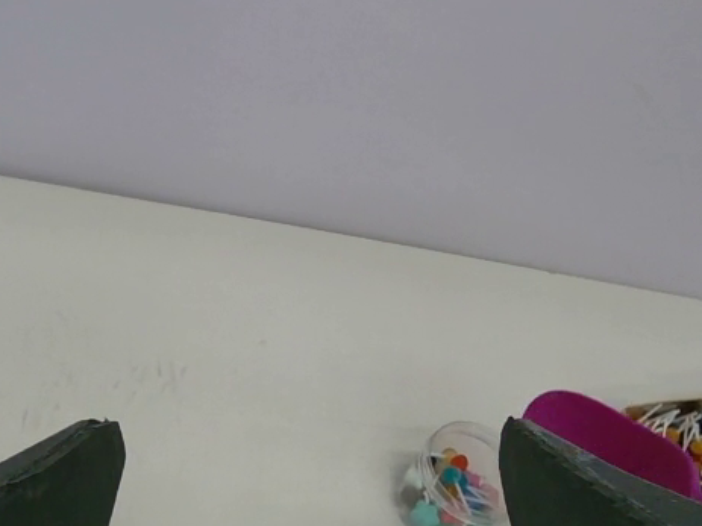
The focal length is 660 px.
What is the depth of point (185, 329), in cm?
58.9
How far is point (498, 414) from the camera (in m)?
0.608
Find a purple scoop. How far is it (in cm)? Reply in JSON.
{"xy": [570, 414], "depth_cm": 42.4}
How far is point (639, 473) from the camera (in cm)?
39.3
